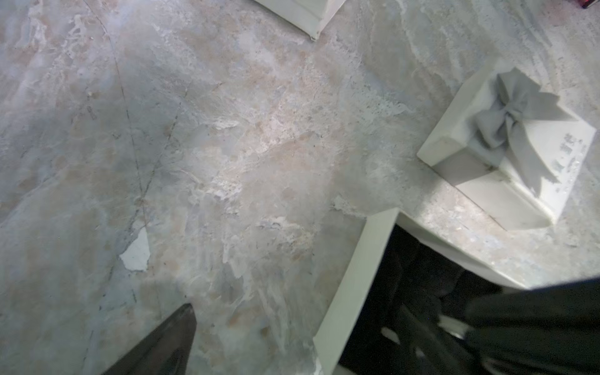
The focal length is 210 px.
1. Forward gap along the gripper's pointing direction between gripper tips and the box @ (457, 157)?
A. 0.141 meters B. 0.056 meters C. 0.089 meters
B.
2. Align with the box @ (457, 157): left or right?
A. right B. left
A.
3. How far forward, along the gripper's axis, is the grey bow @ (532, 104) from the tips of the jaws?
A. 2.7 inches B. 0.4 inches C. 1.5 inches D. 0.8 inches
A.
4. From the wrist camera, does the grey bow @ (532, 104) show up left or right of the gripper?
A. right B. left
A.
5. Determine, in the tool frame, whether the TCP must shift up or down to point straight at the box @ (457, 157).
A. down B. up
B.
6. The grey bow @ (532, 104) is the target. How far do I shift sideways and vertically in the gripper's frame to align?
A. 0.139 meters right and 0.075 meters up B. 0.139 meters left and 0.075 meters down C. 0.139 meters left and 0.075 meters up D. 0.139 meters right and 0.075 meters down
A.
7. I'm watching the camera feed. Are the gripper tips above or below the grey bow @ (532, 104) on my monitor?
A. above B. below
B.
